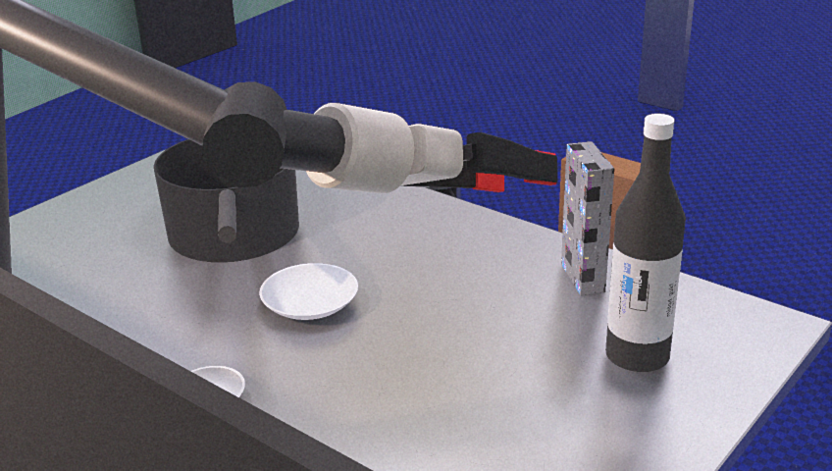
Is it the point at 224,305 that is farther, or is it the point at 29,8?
the point at 224,305

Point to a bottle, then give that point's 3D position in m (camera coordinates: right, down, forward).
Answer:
(647, 258), at (0.252, 0.025, 1.124)

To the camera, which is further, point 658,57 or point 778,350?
point 658,57

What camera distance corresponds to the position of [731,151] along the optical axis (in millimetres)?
3599

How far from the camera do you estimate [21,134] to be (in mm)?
3909

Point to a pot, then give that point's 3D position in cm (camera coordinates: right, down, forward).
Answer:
(198, 209), at (-29.7, -3.6, 140.6)

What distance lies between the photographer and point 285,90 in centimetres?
423.6

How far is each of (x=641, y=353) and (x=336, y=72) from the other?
3.387 meters

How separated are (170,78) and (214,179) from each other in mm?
901

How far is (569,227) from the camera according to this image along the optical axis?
135.6cm

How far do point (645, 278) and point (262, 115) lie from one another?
0.609 metres

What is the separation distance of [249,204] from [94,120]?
283.0 centimetres

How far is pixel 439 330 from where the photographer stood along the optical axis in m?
1.284

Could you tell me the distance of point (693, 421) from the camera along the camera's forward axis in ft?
3.669

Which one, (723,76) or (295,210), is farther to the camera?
(723,76)

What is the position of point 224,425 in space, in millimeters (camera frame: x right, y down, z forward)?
(-111, 110, 597)

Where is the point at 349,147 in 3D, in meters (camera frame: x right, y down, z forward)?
(-0.046, -0.061, 0.717)

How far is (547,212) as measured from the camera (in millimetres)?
3244

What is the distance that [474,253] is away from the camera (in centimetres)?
144.7
